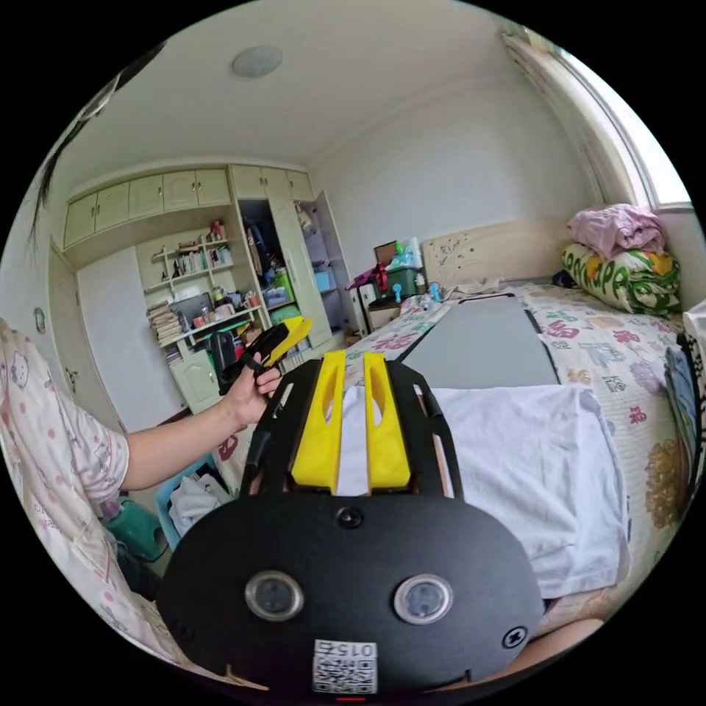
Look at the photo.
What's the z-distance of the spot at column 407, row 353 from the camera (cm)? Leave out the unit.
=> 120.3
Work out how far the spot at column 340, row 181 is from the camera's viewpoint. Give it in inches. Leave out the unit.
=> 148.2
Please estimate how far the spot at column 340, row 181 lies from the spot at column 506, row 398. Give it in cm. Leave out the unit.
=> 538.9
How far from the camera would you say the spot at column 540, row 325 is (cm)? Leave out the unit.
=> 98.2
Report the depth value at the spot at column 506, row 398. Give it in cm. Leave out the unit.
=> 51.2
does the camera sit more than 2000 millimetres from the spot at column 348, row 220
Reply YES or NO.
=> YES
